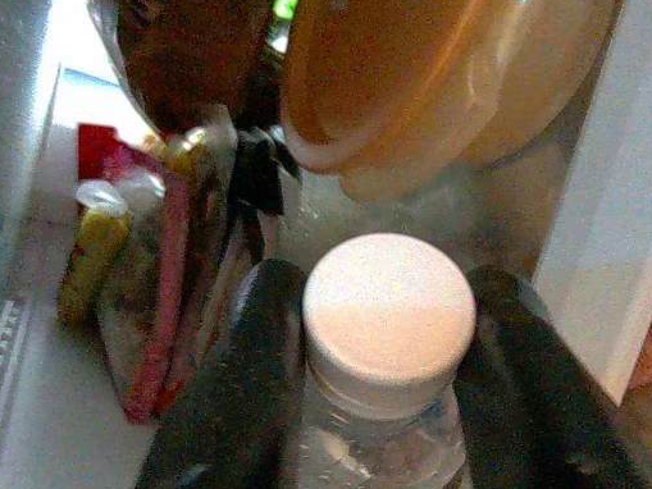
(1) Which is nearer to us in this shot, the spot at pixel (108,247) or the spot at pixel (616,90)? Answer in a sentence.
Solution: Checking the spot at pixel (108,247) against the spot at pixel (616,90), the one with less depth is the spot at pixel (616,90).
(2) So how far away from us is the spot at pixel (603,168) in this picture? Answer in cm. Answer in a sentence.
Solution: Seen from the camera, the spot at pixel (603,168) lies at a depth of 14.2 cm.
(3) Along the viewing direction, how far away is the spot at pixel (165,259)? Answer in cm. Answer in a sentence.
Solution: The estimated depth of the spot at pixel (165,259) from the camera is 32.1 cm.
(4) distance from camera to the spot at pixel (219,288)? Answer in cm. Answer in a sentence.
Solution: From the lens, the spot at pixel (219,288) is about 34.1 cm away.
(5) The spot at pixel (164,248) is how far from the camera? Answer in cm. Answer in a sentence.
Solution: The camera's distance to the spot at pixel (164,248) comes out to 32.4 cm.
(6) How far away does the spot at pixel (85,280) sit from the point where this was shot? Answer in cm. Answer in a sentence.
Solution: The scene depth at the spot at pixel (85,280) is 39.0 cm.
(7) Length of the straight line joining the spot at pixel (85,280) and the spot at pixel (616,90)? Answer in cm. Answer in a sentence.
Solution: Measured in 3D, the distance from the spot at pixel (85,280) to the spot at pixel (616,90) is 36.4 cm.
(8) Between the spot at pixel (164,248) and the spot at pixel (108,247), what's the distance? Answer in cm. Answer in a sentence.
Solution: distance from the spot at pixel (164,248) to the spot at pixel (108,247) is roughly 6.9 cm
